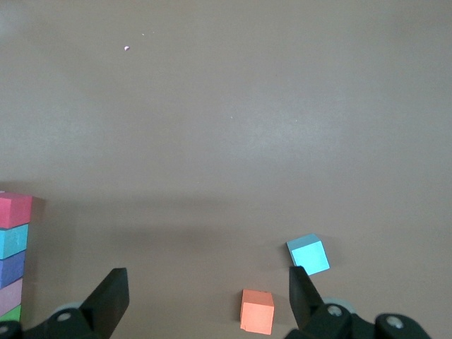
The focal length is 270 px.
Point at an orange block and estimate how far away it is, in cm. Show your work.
Location: (258, 311)
Opposite edges: (240, 310), (273, 314)
Size in pixels = sqrt((273 - 240)**2 + (314 - 310)**2) = 33 px
Physical size ~ 6.6 cm
Distance = focal length * physical size / size in pixels = 270 * 6.6 / 33 = 54.0 cm
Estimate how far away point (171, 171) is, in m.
0.593
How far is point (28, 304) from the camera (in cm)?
61.8
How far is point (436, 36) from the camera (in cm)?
56.1
